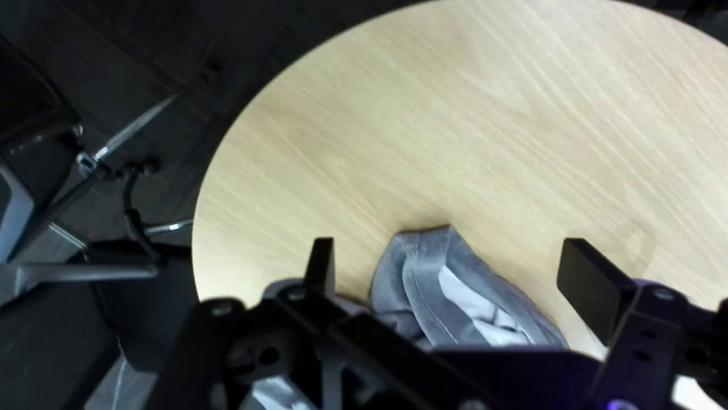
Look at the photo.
Question: Using depth, how far is pixel (285,243) from pixel (578,90)? No need to be exact.
Answer: 0.44m

Question: Depth estimate for pixel (285,243), please. No need to be exact.
Answer: 0.64m

Question: From the camera, how far is pixel (69,324)? No need to be exact.
Answer: 1.09m

Question: Which one is more in the foreground, pixel (289,269) or pixel (592,299)?
Answer: pixel (592,299)

Question: How much distance separates the camera from pixel (653,292)? No need to be exact.
Answer: 0.12m

Question: Would you say pixel (578,90) or pixel (348,263) is farther from the camera?
Answer: pixel (348,263)

